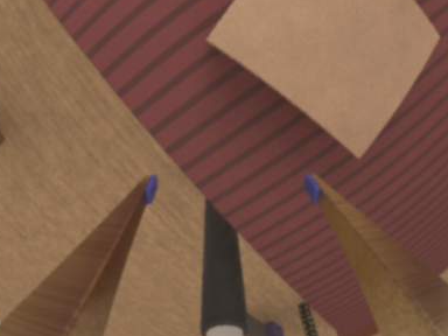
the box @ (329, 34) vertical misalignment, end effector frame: 8.2 centimetres up
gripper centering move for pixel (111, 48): 11.1 centimetres left, 7.2 centimetres up
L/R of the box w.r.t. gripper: Right
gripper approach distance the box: 6.7 centimetres
